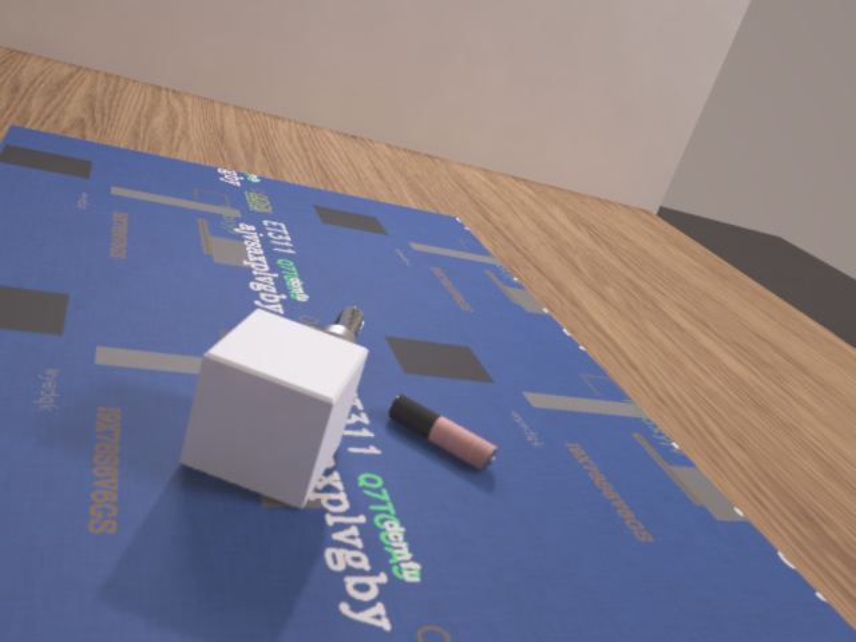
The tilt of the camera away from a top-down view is 68 deg.
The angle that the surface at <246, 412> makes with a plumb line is 0 deg.
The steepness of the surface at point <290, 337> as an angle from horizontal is 0 deg.
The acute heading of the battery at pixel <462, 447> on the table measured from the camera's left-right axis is 29 deg.
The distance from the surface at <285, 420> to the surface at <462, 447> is 8.4 cm.
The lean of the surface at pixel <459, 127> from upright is 0 deg.
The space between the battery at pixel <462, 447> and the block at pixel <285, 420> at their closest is 3.1 cm.
